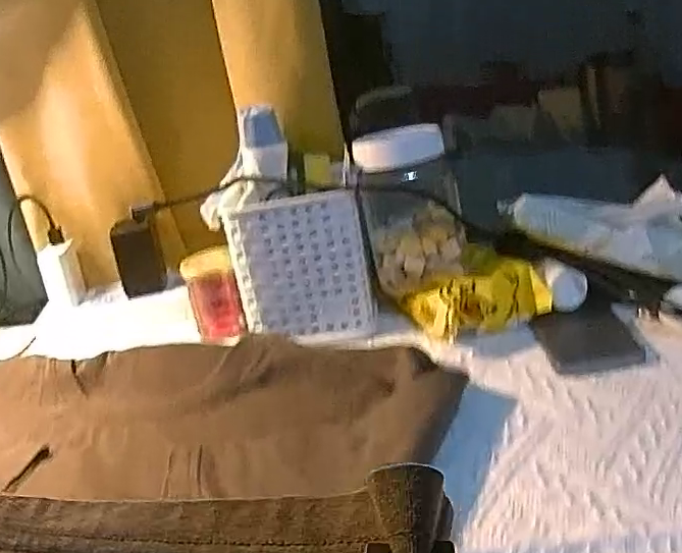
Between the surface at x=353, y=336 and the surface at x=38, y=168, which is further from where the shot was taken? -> surface at x=38, y=168
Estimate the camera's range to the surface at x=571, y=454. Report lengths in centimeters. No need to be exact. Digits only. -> 31
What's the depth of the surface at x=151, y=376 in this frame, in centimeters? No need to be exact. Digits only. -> 44
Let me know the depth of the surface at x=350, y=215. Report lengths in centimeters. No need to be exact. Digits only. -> 44
